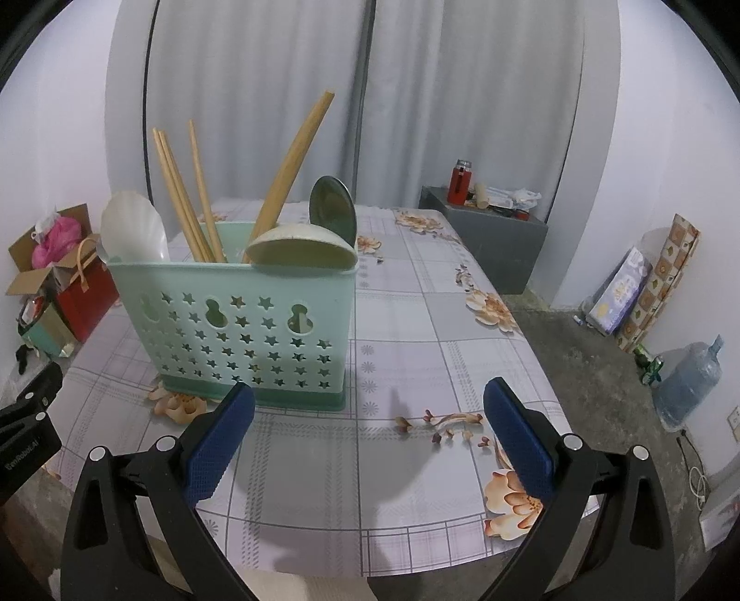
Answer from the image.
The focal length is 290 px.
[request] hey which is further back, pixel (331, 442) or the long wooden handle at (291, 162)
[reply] Probably pixel (331, 442).
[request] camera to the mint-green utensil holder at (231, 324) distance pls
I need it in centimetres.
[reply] Looks like 17 centimetres.
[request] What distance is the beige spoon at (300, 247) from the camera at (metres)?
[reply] Roughly 0.13 metres from the viewpoint.
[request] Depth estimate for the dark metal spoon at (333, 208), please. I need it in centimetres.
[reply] Estimated at 17 centimetres.
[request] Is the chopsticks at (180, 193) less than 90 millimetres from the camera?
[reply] no
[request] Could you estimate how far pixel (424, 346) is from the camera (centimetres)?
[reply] Pixel (424, 346) sits about 31 centimetres away.
